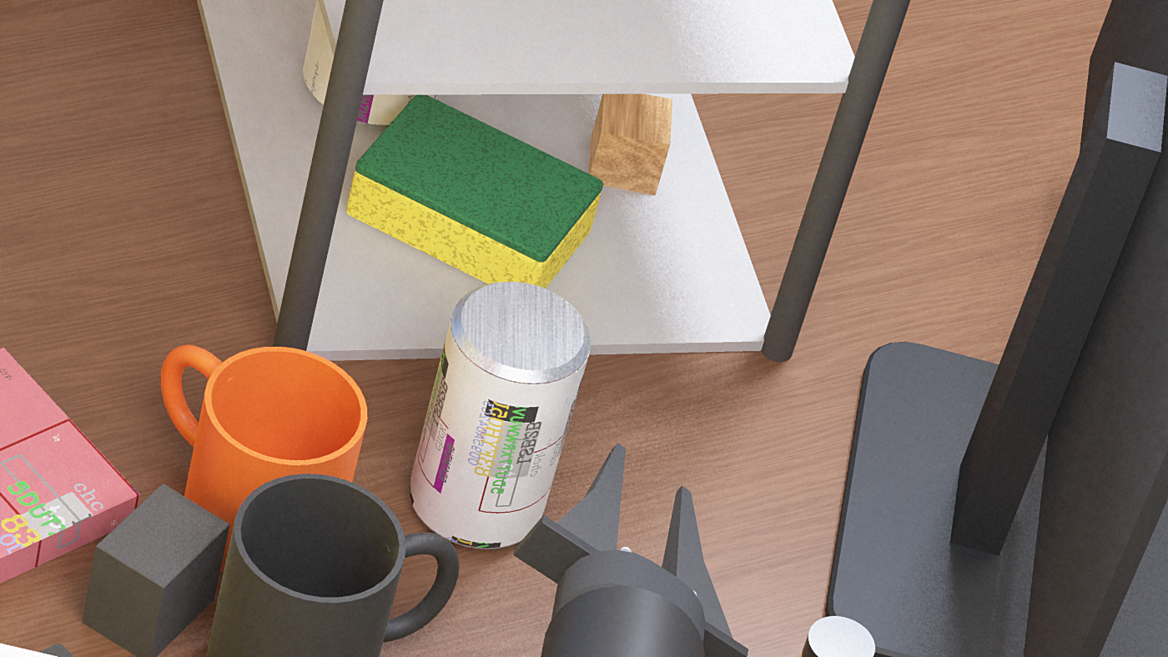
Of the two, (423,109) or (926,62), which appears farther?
(926,62)

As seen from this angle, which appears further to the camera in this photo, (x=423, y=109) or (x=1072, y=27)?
(x=1072, y=27)

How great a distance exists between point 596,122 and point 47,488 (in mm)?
405

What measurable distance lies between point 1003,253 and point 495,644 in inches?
16.64

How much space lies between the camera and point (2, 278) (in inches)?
81.21

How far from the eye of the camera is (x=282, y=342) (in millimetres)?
2042

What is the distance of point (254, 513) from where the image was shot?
6.122 feet

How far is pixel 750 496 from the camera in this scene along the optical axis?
6.758 ft

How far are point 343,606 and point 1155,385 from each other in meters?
0.37

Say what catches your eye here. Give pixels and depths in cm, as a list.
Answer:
- mug [320, 559]: 190.8 cm
- block [631, 141]: 216.9 cm

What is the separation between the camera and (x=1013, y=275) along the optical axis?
2217 millimetres

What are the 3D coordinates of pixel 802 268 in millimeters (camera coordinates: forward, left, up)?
(2088, -109, 30)

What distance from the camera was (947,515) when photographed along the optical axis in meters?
2.06

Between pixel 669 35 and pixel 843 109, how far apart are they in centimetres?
9.2

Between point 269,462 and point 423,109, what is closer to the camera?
point 269,462

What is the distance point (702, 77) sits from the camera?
1990mm

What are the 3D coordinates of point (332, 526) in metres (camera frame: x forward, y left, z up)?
(1.892, 0.114, -0.090)

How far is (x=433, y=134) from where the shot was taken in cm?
213.8
